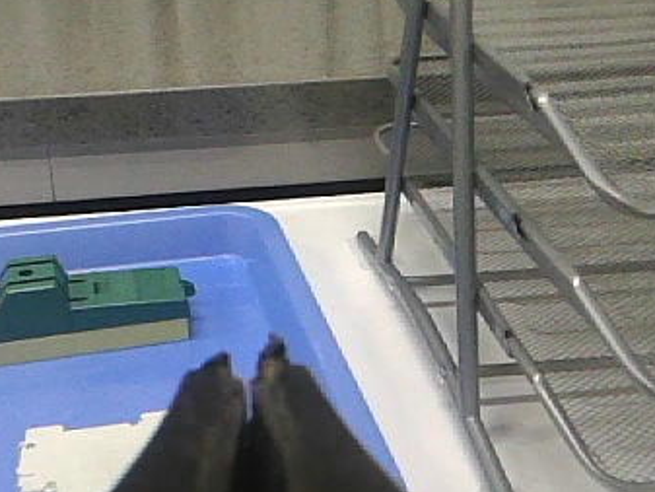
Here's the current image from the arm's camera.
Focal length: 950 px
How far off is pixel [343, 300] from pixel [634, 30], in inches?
9.2 in.

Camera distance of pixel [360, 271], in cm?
64.3 cm.

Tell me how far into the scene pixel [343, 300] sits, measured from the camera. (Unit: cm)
60.9 cm.

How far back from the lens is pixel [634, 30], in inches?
22.3 in.

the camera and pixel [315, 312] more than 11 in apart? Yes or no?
Yes.

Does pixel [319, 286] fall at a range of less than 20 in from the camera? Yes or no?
No.

